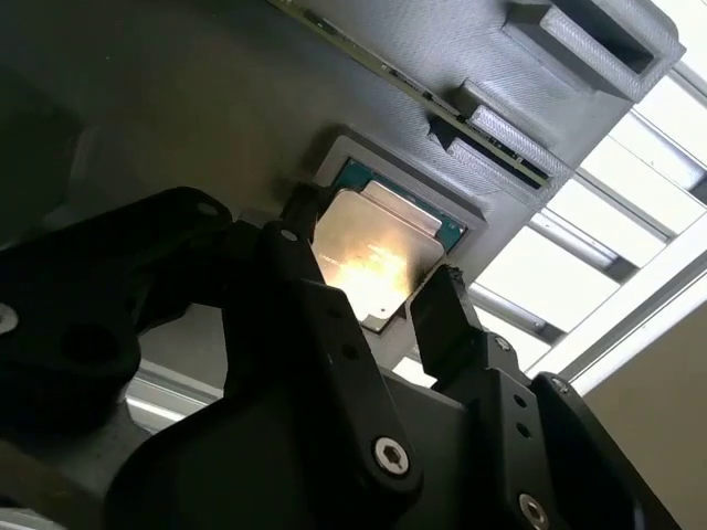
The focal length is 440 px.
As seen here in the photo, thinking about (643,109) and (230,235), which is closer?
(230,235)

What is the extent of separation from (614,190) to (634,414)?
189mm

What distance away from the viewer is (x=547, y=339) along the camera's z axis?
197 millimetres

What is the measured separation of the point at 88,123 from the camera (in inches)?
5.39

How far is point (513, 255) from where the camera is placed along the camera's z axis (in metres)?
0.172

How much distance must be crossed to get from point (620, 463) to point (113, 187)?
0.164 metres

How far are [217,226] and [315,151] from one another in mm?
49

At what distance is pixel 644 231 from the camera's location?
16.7 cm

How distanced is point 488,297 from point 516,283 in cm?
1.3

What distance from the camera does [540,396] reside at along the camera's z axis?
108 mm

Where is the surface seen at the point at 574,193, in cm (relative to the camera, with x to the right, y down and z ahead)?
(8.1, -2.6, 15.8)

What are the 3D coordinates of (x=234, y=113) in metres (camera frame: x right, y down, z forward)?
(-0.037, -0.047, 0.136)

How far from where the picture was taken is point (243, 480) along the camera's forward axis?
0.193ft

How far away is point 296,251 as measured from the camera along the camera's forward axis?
110 mm

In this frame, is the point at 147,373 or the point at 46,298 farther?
the point at 147,373

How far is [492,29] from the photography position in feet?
0.403

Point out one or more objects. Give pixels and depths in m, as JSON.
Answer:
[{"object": "cpu", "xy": [376, 253], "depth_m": 0.151}]

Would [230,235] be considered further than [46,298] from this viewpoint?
Yes
